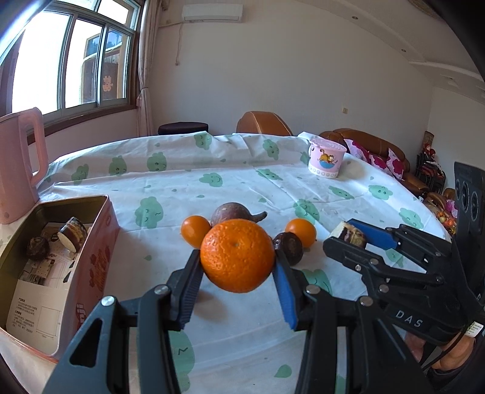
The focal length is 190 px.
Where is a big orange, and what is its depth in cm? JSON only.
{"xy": [236, 249], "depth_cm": 9.9}
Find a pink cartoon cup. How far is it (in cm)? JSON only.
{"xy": [326, 153], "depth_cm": 39.8}
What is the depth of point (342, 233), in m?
0.137
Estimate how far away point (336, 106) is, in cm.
220.5
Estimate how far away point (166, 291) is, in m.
0.073
